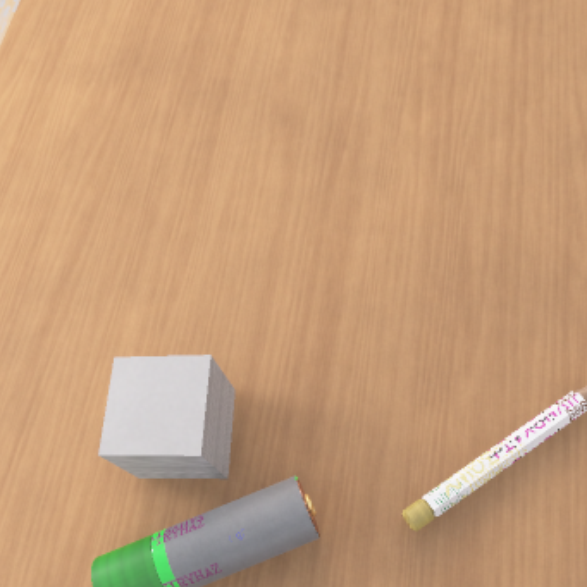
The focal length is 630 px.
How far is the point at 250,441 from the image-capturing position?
220mm

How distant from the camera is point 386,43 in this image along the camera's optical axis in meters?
0.301

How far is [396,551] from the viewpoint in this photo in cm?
19.5

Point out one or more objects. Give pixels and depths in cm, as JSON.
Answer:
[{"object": "block", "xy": [169, 417], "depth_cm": 19.3}, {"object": "pencil", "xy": [503, 455], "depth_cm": 19.7}, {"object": "battery", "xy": [203, 549], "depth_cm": 18.4}]

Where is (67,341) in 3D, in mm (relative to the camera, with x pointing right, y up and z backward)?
(-91, -20, -252)

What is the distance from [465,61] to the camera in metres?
0.289

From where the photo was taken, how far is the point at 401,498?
203 millimetres

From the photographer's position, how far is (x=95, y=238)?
0.274 metres

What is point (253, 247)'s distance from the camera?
25.9cm

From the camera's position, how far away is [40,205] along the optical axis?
0.945 ft

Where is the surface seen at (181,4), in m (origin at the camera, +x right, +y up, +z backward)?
(-0.057, 0.145, -0.337)
